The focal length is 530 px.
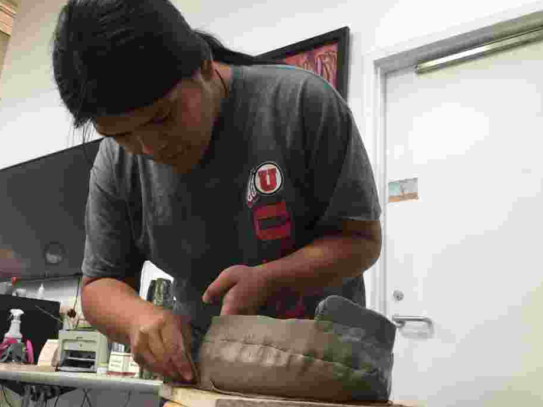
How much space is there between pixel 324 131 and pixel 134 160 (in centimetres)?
32

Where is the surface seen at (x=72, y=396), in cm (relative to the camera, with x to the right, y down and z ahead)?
(-103, 100, 270)

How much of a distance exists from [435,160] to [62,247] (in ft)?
6.51

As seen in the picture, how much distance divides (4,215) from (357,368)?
3.19 meters

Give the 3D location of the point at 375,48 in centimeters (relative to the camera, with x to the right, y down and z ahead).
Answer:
(41, -61, 209)

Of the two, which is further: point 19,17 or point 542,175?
point 19,17

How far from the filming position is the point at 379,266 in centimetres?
190

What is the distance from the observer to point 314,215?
798 millimetres

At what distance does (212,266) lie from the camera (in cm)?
84

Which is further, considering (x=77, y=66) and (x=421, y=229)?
(x=421, y=229)

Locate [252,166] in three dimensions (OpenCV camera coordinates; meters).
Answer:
(-0.03, -0.05, 0.79)

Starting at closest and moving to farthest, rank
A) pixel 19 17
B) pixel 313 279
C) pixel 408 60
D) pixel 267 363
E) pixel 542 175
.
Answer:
pixel 267 363 → pixel 313 279 → pixel 542 175 → pixel 408 60 → pixel 19 17

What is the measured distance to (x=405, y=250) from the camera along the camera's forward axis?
75.5 inches

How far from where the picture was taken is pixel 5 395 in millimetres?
3058

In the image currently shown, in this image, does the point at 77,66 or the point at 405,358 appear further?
the point at 405,358

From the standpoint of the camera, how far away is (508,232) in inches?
68.2

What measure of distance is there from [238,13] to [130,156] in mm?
1911

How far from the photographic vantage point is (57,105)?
3308mm

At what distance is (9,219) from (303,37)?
83.7 inches

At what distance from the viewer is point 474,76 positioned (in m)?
1.93

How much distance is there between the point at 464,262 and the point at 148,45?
4.80ft

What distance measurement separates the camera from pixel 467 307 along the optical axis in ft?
5.74

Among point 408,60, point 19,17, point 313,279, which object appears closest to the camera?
point 313,279
